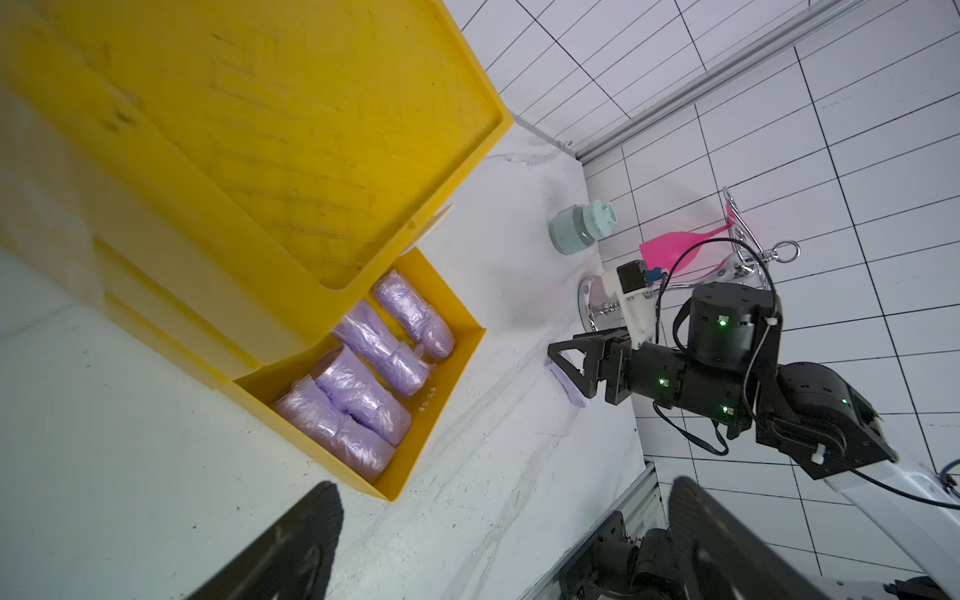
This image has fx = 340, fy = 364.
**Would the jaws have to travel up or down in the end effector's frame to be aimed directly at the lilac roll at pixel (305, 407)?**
Go down.

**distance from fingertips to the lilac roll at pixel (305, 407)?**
The gap is 9in.

